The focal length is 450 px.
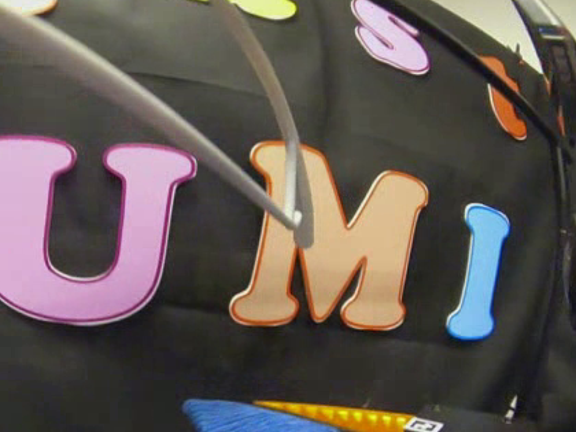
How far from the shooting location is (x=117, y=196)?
1.770 ft

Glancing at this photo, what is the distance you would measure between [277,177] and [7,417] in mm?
509

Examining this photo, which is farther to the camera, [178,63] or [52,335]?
[178,63]

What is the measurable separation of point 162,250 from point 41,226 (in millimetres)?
158

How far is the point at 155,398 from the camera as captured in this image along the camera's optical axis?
0.499 m

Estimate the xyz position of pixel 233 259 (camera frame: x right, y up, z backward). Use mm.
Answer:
(-72, -66, -576)

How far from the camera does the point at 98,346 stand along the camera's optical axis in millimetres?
479

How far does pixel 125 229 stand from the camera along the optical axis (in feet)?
1.719

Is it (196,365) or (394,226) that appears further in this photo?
(394,226)

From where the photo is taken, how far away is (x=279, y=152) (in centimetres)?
61.1

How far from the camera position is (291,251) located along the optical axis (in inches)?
23.72

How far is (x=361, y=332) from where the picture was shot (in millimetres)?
653

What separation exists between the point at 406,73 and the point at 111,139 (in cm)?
58.7

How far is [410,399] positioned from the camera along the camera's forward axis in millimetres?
697

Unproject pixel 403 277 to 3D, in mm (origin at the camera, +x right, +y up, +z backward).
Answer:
(189, -95, -687)

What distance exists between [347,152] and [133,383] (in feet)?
1.615

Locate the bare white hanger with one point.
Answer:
(62, 37)

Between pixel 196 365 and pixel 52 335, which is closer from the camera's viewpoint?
pixel 52 335
